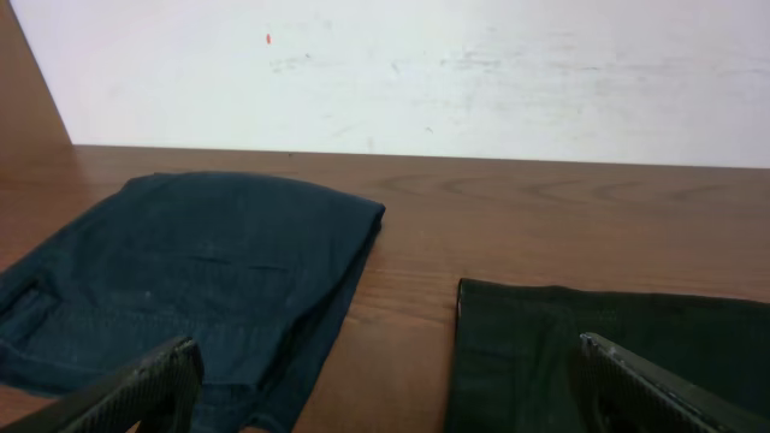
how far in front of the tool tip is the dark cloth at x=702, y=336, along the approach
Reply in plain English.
Something like 16.0cm.
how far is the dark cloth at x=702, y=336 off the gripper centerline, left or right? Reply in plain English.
Should be 24.5cm right.
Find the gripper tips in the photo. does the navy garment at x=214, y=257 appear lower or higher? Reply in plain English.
The navy garment at x=214, y=257 is higher in the photo.
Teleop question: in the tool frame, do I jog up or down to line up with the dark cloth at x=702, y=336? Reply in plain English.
You'd move down.
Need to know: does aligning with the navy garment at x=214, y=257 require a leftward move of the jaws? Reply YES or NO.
YES
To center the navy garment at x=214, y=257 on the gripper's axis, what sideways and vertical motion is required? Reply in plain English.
Move the gripper 14.1cm left and 9.6cm down.
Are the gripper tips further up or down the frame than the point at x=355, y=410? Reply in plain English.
In the frame, the gripper tips appear further up.
